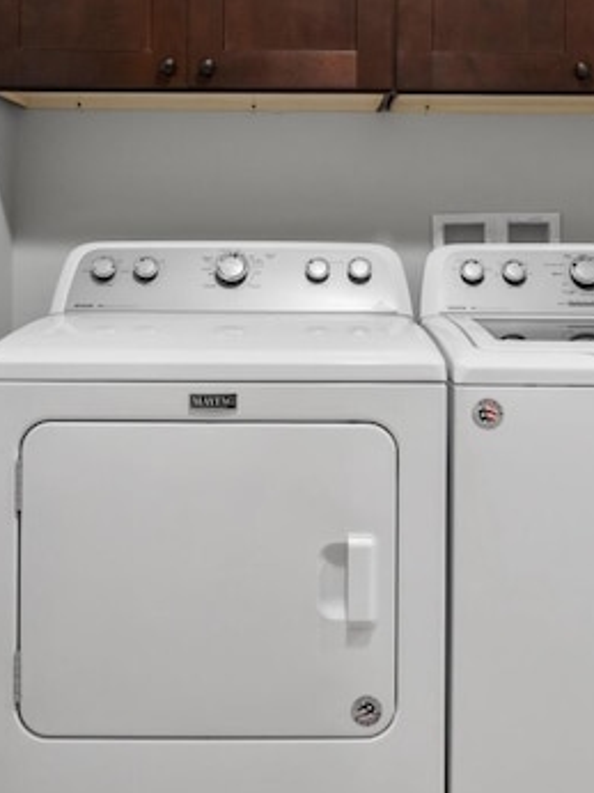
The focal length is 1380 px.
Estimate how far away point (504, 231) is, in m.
3.061
